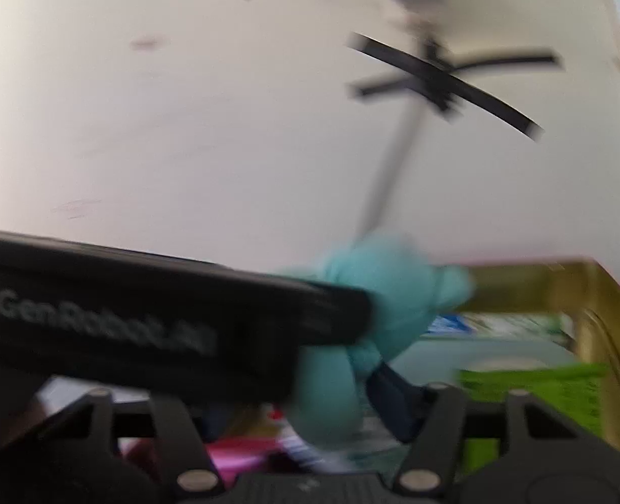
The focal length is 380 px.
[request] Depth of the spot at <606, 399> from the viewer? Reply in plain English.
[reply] In this image, the depth of the spot at <606, 399> is roughly 19.4 cm.
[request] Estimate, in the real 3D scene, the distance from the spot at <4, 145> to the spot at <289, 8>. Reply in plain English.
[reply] The spot at <289, 8> lies at a distance from the spot at <4, 145> of about 42.9 cm.
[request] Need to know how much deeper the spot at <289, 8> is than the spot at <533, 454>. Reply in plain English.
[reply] Seen from the camera, the spot at <289, 8> lies further off than the spot at <533, 454> by about 24.0 cm.
